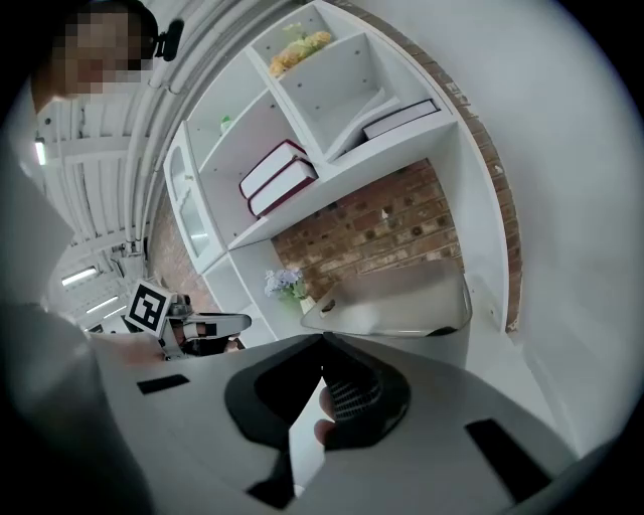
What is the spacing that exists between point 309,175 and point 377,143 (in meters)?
0.146

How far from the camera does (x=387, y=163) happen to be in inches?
12.91

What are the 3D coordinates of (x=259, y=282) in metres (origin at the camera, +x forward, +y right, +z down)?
(0.541, -0.236, 0.086)

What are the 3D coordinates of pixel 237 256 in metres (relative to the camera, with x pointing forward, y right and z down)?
(0.498, -0.298, -0.007)

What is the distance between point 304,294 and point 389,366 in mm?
542

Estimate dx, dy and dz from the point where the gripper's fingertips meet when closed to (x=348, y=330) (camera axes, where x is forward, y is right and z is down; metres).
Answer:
(0.379, 0.096, 0.189)

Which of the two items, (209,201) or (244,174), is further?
(244,174)

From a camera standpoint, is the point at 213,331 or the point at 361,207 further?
the point at 361,207

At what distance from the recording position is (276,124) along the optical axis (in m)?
0.404

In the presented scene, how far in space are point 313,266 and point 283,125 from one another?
59.2 cm

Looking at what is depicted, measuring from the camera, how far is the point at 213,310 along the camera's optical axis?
51.89 inches

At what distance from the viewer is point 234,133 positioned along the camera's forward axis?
0.356 meters

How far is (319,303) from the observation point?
0.442 meters

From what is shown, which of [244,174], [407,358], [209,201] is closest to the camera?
[407,358]

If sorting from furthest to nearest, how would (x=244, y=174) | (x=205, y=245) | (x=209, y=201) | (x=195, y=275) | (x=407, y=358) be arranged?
(x=195, y=275), (x=244, y=174), (x=205, y=245), (x=209, y=201), (x=407, y=358)

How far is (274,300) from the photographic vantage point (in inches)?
22.47

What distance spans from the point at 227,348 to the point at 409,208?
0.662m

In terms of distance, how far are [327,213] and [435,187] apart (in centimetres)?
42.6

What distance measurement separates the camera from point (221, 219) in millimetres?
479

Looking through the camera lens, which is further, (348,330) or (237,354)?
(348,330)

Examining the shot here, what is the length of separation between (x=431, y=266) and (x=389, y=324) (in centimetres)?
26.2

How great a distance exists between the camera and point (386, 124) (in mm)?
218

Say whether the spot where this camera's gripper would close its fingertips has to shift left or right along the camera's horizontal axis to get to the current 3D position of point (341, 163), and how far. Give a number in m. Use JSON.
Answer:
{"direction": "right", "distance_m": 0.045}

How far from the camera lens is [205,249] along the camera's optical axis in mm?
499

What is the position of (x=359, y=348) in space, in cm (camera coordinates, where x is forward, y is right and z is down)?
(8.0, 2.2, 5.2)

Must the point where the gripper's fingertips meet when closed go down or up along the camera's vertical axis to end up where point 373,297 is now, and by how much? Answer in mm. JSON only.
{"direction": "down", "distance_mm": 83}

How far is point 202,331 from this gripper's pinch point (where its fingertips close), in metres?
0.197
